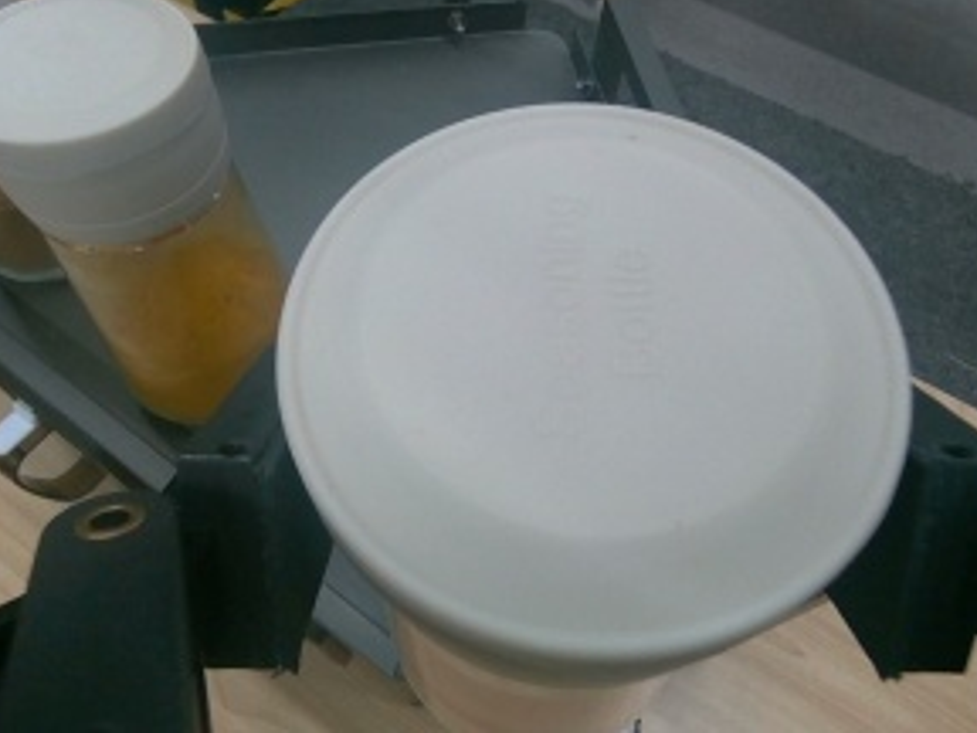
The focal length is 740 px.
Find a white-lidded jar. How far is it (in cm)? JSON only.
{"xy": [76, 79], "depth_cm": 15.3}
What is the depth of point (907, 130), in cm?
137.6
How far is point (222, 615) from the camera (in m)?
0.074
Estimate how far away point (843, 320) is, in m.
0.070
